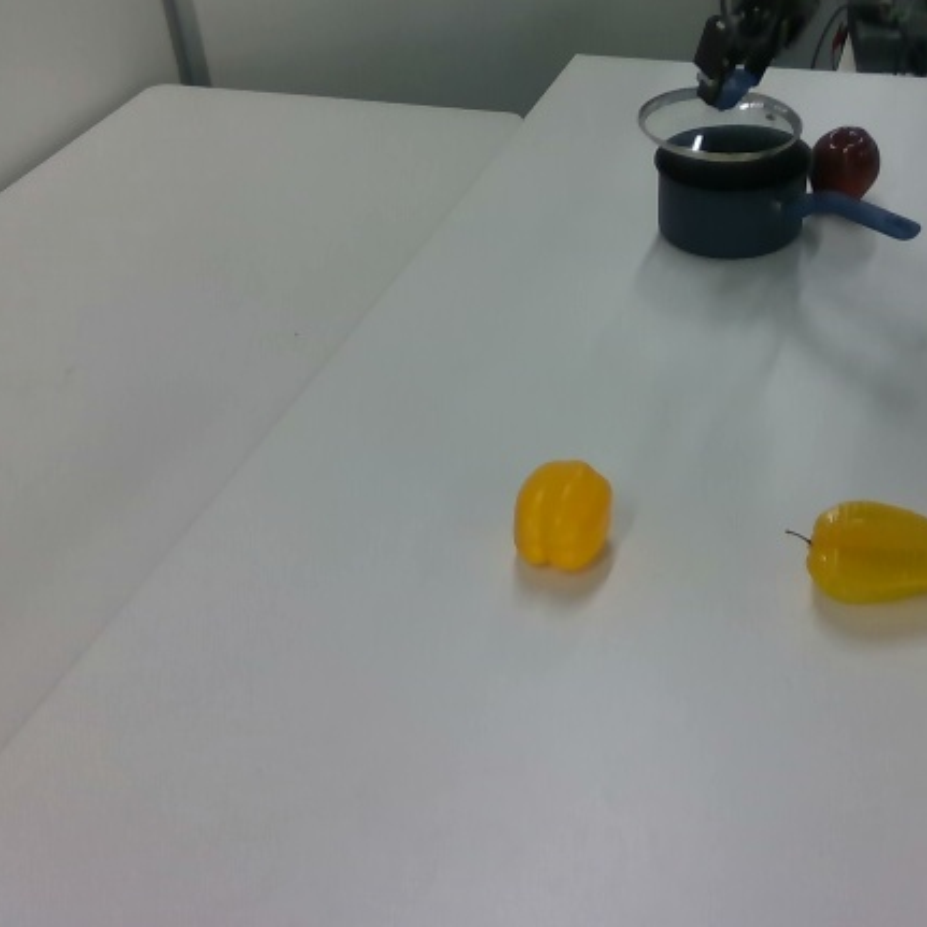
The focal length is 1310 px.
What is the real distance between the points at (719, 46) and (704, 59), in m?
0.036
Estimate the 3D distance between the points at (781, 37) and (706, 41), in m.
0.092
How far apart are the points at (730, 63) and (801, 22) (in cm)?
9.5
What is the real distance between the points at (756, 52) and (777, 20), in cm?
7.1
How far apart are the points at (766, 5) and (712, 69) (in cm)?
7.9
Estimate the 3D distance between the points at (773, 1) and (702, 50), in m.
0.083
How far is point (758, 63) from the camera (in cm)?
134.8
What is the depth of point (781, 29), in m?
1.279
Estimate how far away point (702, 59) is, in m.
1.283
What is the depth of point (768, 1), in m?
1.221
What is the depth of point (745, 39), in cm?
127.0
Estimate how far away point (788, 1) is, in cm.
121.7
